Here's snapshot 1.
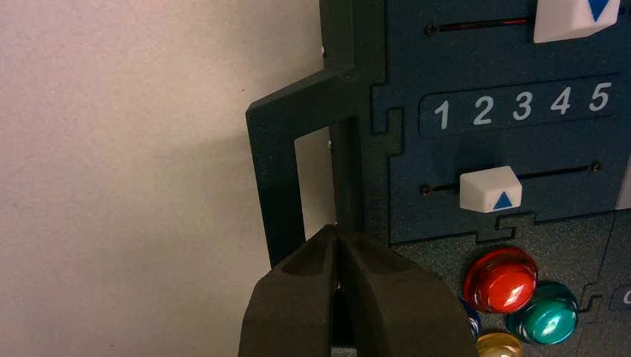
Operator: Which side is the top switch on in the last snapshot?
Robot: right
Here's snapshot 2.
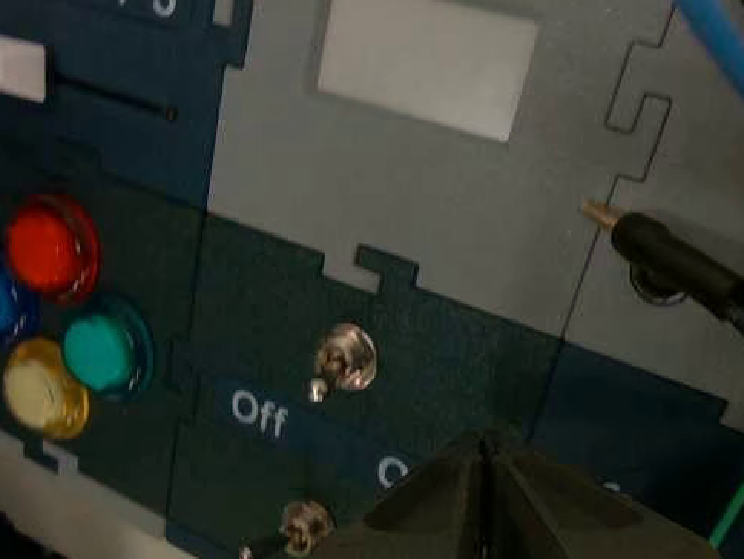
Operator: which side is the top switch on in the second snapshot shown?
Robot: left
